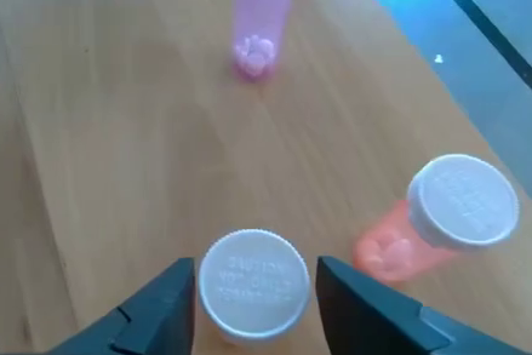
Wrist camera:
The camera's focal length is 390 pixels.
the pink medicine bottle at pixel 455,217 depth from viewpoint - 9.9 cm
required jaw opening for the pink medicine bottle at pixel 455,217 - 2.5 cm
